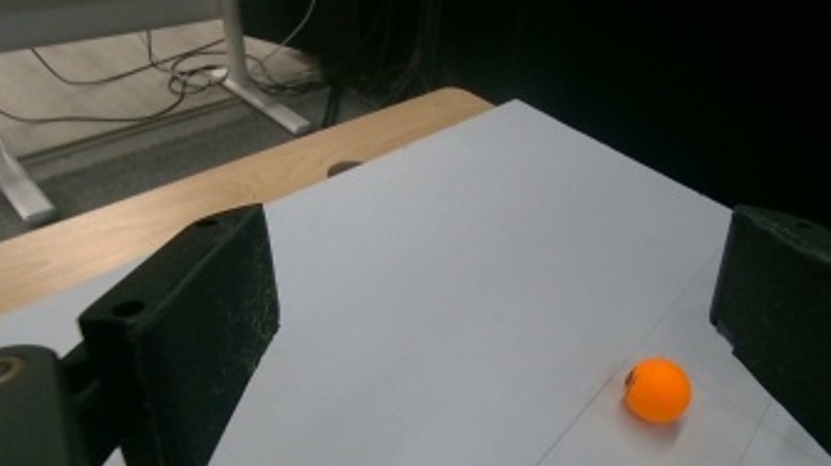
Prompt: In this picture, how far from the camera is the orange ball? Tell me briefly.
Response: 32.5 centimeters.

Prompt: How wide is the orange ball where the fingers would close on it? Tell me briefly.
Response: About 4.2 centimeters.

